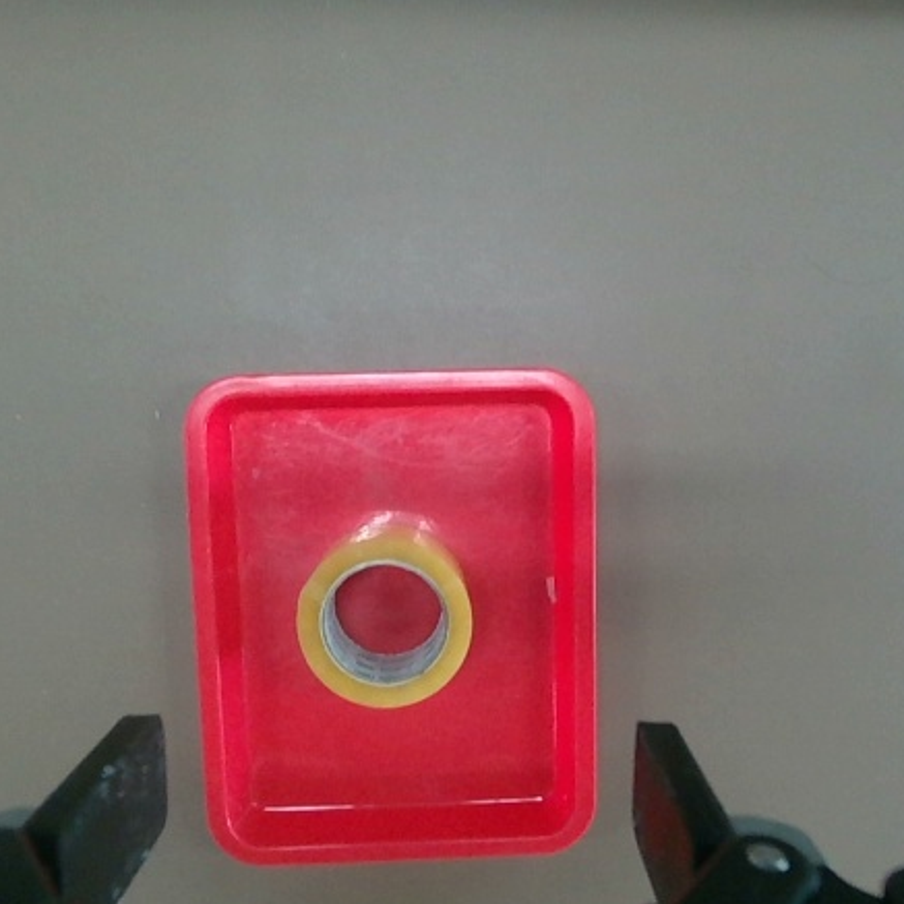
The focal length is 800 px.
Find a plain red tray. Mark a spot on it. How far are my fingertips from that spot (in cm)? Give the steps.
Where the fingertips would meet: at (407, 741), depth ≈ 16.4 cm
Plain red tray: at (480, 768), depth ≈ 57.1 cm
Ahead = object depth − fingertip depth = 57.1 − 16.4 = 40.7 cm
Right of the fingertips ≈ 2.6 cm
Down from the fingertips ≈ 16.8 cm
Total distance = √(ahead² + right² + down²) = √(40.7² + 2.6² + 16.8²) = 44.1 cm
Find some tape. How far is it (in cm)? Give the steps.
Pixel: (375, 679)
Opposite edges: (347, 542), (425, 698)
Apparent span = √((425 − 347)² + (698 − 542)²) = 174 px
True span ≈ 11.2 cm
Depth = focal length × true span ÷ apparent span = 800 × 11.2 ÷ 174 = 51.5 cm
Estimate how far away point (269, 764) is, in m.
0.57
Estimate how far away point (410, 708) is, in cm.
56.6
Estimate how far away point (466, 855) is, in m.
0.55
